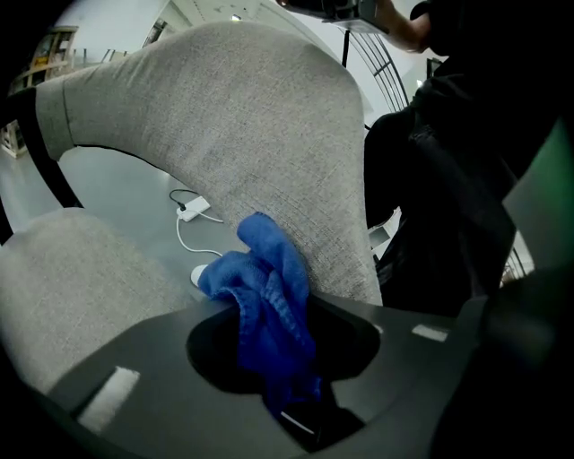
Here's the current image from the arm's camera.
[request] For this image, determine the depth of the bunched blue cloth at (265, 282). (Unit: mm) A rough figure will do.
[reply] 94
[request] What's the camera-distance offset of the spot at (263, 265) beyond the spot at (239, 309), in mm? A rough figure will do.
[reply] 32
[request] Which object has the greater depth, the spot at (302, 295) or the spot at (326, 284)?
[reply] spot at (326, 284)
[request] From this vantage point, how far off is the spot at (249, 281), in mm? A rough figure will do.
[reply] 93
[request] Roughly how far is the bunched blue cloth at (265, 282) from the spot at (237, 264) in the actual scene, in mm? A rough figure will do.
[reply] 26
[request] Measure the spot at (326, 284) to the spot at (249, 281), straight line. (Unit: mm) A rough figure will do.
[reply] 67
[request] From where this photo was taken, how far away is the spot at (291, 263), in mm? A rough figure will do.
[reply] 96
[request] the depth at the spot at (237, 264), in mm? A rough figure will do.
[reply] 99
